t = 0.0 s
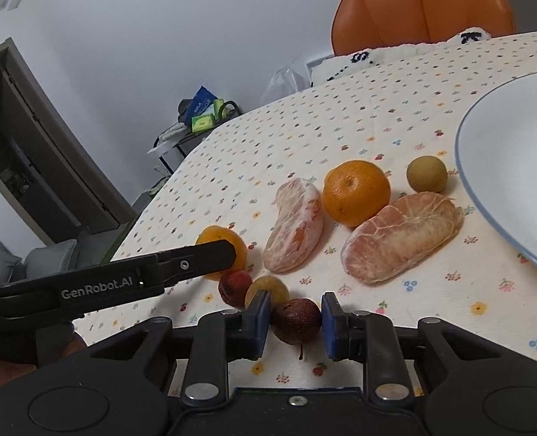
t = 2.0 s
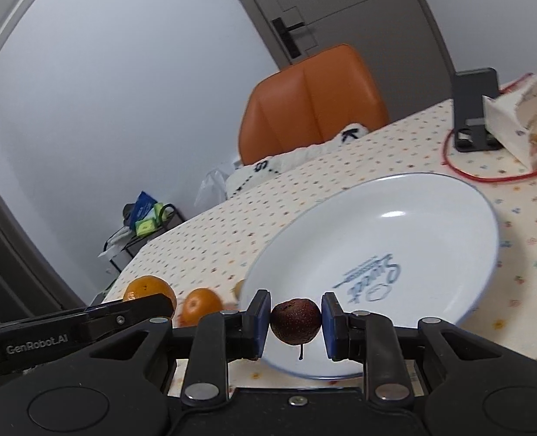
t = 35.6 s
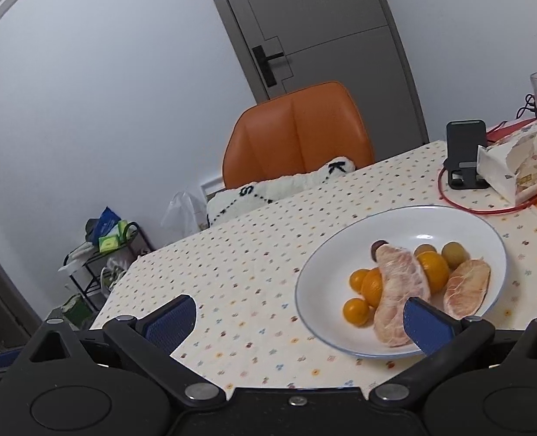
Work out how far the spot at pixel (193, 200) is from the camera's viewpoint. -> Around 177.1 cm
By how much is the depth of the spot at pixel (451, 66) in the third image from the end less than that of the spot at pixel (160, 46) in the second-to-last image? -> 127.6 cm
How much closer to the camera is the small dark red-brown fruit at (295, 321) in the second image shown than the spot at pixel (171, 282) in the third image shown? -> 41.2 cm
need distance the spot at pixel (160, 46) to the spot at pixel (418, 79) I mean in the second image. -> Around 144.4 cm
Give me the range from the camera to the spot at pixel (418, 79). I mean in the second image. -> Around 150.0 cm
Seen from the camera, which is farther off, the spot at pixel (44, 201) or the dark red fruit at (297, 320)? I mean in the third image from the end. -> The spot at pixel (44, 201)
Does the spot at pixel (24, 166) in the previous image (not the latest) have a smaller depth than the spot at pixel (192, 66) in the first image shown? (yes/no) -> No
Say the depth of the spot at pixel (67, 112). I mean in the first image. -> Around 228.9 cm
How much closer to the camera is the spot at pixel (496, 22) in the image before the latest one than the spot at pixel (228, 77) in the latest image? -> 87.4 cm
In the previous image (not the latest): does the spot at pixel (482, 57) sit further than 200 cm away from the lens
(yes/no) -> No
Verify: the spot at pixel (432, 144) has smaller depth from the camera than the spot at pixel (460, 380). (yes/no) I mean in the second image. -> No
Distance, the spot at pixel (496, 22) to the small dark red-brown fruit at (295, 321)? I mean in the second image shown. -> Around 126.9 cm
